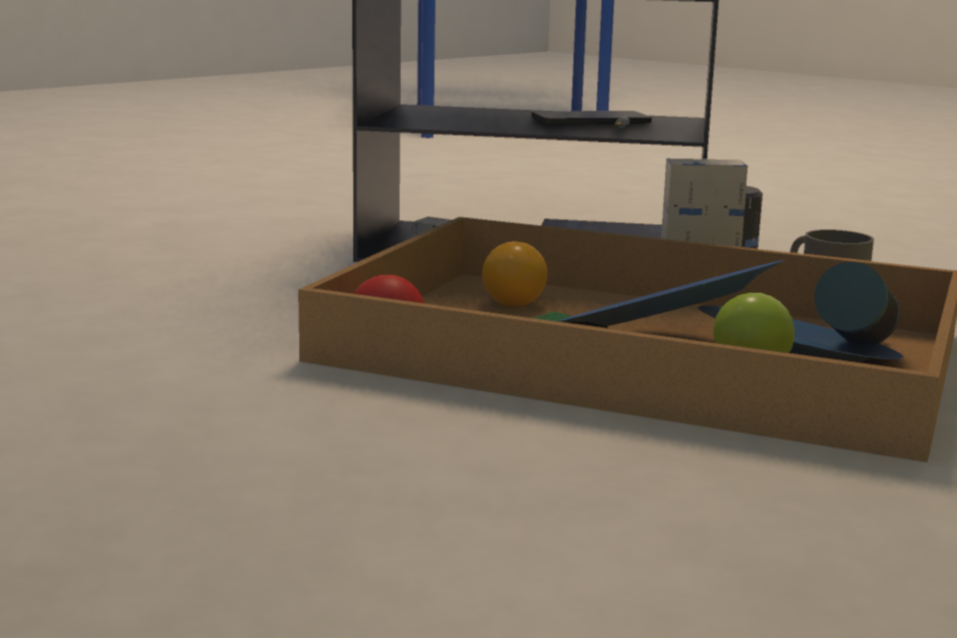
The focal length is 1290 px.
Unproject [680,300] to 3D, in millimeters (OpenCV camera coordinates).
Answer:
(191, -17, 1218)

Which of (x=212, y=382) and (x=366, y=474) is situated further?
(x=212, y=382)

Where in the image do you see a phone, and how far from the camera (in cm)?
(589, 117), 172.2 cm

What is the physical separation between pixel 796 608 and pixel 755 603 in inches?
1.02

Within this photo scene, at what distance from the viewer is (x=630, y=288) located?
1550 millimetres

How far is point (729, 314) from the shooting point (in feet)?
3.788

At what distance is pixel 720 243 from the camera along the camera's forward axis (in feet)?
5.074

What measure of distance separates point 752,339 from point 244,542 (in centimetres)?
49.2

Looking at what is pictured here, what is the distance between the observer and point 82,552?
88.1 centimetres

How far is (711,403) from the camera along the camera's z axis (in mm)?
1133

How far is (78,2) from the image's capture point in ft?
11.567

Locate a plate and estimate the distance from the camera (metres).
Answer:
(673, 298), 1.209 metres

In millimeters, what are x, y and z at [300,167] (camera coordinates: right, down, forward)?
(-329, -279, 2380)

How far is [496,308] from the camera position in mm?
1483

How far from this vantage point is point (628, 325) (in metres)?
1.430

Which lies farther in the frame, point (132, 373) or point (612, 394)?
point (132, 373)

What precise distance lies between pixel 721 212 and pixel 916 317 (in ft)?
0.842

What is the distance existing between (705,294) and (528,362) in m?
0.183

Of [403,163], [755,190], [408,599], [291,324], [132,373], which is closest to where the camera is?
[408,599]
